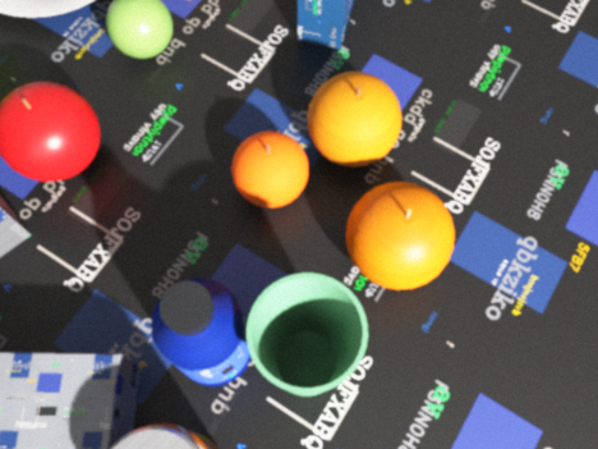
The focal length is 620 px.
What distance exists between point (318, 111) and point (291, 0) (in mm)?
174

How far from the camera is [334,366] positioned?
471 mm

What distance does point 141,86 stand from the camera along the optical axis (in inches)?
22.42

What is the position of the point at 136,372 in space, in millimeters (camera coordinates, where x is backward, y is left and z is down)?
(-462, 119, 109)

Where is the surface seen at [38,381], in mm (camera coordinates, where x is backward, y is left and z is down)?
(-416, 171, 103)

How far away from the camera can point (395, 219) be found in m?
0.438

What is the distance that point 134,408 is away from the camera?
460mm

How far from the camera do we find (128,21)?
0.532m

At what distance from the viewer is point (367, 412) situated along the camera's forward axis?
1.515 ft

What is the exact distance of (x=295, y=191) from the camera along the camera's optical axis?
0.492 meters

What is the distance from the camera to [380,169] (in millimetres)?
537

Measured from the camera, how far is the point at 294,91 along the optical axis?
0.567 m

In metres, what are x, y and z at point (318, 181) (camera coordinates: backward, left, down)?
(-0.533, -0.017, -0.037)
